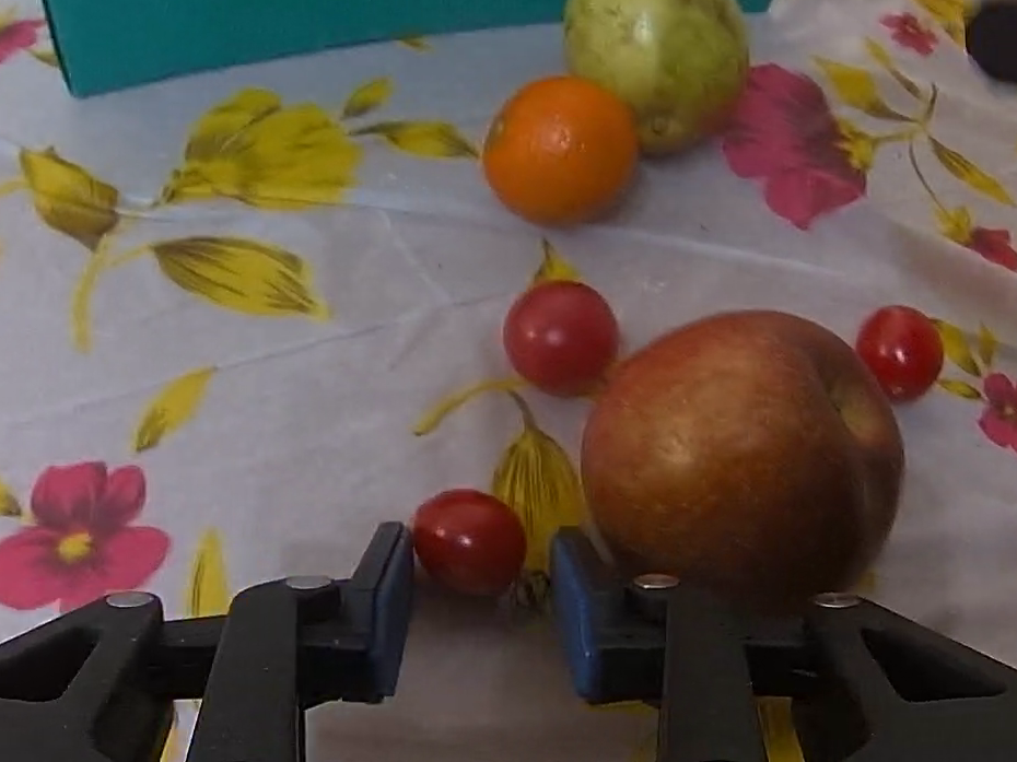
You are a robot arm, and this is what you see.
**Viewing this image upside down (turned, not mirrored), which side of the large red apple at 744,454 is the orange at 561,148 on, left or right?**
right

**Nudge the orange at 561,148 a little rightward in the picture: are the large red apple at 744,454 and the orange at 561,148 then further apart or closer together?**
closer together

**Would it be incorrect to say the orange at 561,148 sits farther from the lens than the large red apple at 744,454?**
no

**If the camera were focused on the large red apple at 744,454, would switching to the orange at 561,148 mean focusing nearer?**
no

